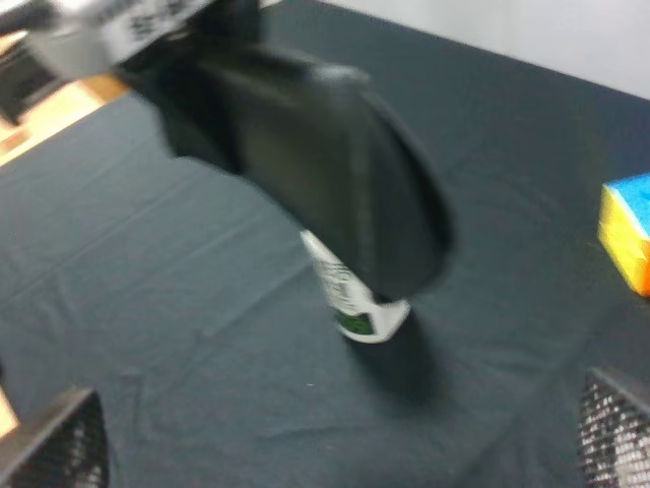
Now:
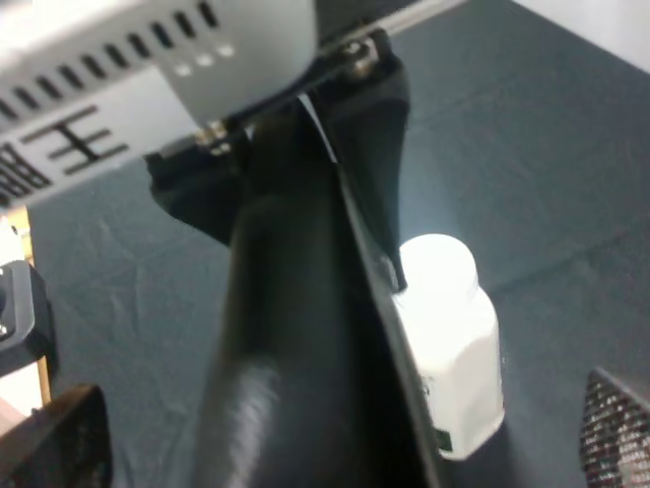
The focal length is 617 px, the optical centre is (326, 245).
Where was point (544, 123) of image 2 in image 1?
[389, 89]
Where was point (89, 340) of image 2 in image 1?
[28, 342]
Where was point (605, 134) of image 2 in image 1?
[437, 88]
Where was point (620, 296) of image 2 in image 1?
[473, 200]
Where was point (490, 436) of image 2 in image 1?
[399, 325]
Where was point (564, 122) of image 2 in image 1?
[403, 86]
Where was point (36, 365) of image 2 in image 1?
out of view
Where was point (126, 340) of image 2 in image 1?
[65, 333]
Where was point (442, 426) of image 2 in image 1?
[361, 311]
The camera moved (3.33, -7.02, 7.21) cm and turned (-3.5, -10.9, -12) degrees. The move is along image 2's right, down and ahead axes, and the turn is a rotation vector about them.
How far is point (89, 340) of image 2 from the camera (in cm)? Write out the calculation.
In image 1: (28, 342)
Lens distortion: small
Corrected for the turn = (28, 342) rotated by (3.5, 10.9, 12) degrees = (154, 251)
Parallax in y = 251 - 340 = -89 px
Pixels from centre = 251 - 245 = 6 px
Depth = (focal length * move down - pixels from centre * move ahead) / parallax = (617 * (-7.02) - 6 * 7.21) / (-89) = (-4331.34 - 43.26) / (-89) = -4374.6 / (-89) = 49.2 cm
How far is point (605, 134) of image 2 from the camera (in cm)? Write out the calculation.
In image 1: (437, 88)
Lens distortion: small
Corrected for the turn = (437, 88) rotated by (3.5, 10.9, 12) degrees = (604, 78)
Parallax in y = 78 - 134 = -56 px
Pixels from centre = 78 - 245 = -167 px
Depth = (focal length * move down - pixels from centre * move ahead) / parallax = (617 * (-7.02) - (-167) * 7.21) / (-56) = (-4331.34 - (-1204.07)) / (-56) = -3127.27 / (-56) = 55.8 cm
